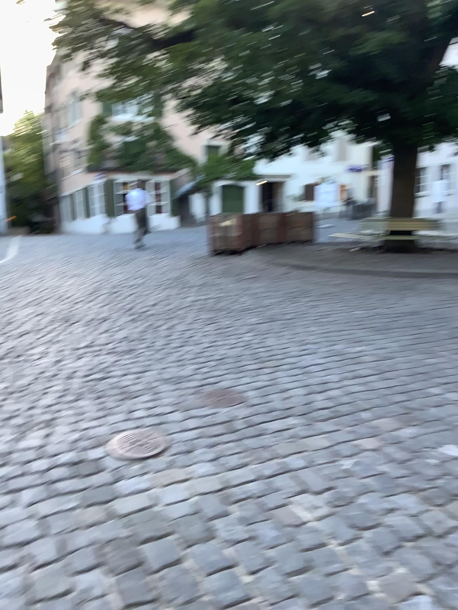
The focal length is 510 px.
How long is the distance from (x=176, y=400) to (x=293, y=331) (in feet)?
6.25

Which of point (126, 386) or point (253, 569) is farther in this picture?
point (126, 386)

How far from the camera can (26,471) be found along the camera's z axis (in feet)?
8.03

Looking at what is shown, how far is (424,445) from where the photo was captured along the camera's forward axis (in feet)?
8.67

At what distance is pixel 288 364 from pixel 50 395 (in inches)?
69.8

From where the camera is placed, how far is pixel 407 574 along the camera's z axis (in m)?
1.75

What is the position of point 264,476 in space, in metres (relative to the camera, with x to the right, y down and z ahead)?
(0.17, 0.84, 2.39)

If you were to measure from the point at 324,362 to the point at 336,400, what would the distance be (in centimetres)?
77

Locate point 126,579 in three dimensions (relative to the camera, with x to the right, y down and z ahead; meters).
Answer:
(-0.35, 0.96, 1.73)

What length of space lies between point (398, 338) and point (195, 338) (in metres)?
1.87

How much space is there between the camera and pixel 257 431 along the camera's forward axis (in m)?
2.86

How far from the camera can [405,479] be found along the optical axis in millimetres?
2342

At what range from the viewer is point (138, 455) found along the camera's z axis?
8.50 feet

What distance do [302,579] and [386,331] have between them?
3466mm

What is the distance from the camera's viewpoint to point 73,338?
484 centimetres

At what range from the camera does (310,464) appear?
2.48 meters

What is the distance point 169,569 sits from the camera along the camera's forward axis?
1784mm

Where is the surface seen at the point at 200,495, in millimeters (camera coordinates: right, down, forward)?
(-122, 870, 2238)

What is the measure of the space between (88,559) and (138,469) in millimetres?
647
